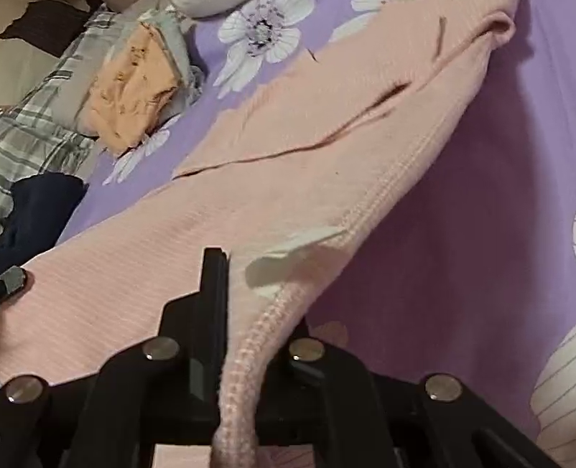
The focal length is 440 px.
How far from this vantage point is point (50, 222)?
864 millimetres

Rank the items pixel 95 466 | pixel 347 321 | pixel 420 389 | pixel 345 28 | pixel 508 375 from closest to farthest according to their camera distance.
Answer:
pixel 95 466 → pixel 420 389 → pixel 508 375 → pixel 347 321 → pixel 345 28

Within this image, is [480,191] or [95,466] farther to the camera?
[480,191]

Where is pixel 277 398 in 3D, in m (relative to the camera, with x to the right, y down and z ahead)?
(-0.001, 0.033, 0.084)

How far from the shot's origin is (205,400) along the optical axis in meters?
0.08

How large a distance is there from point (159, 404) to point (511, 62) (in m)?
0.32

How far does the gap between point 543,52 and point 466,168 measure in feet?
0.36

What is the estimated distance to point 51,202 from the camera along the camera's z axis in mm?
871

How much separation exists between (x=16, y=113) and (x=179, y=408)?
4.858ft

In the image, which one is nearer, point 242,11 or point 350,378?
point 350,378

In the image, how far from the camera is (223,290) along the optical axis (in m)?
0.11

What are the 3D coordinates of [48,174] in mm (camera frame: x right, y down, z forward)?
(-545, -120, 894)

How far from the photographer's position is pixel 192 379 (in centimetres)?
8.3

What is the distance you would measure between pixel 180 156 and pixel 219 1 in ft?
0.98

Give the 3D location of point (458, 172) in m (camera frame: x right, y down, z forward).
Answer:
(0.111, -0.036, 0.268)

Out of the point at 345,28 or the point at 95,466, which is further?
the point at 345,28

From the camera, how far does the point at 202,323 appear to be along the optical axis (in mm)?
97

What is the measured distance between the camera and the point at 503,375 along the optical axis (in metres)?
0.18

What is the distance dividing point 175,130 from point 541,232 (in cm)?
65.7

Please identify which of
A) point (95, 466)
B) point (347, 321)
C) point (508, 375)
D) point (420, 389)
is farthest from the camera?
point (347, 321)

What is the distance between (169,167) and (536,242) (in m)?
0.56

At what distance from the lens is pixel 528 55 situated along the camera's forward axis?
26.8cm

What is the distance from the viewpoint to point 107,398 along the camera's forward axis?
2.80 inches
